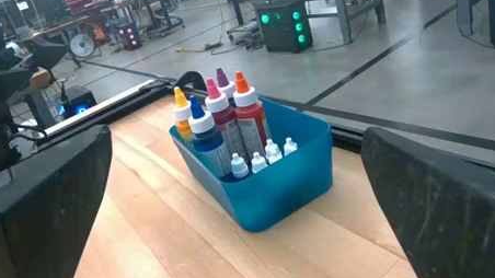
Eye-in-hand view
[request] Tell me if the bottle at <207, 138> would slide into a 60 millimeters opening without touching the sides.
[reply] Yes.
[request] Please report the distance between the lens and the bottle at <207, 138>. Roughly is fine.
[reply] About 0.38 meters from the camera.
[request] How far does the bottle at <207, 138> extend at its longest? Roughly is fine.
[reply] That's around 0.08 meters.
